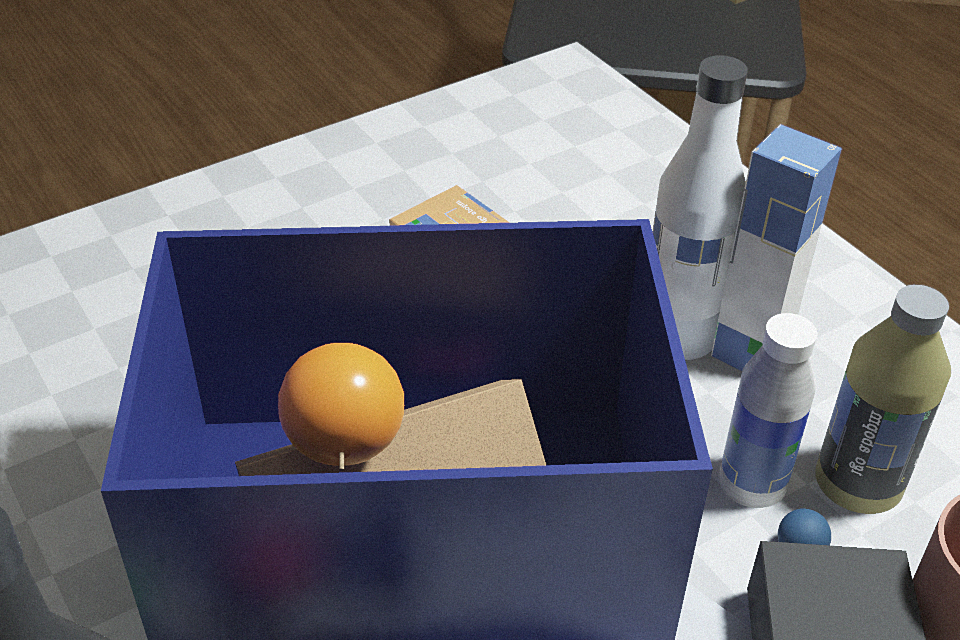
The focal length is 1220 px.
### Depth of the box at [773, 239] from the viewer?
Roughly 31.8 inches.

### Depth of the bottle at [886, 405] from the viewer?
Roughly 28.9 inches.

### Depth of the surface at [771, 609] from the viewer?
Roughly 27.0 inches.

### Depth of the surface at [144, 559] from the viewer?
Roughly 24.7 inches.

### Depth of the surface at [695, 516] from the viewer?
Roughly 24.8 inches.

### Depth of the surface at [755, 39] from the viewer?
Roughly 70.9 inches.

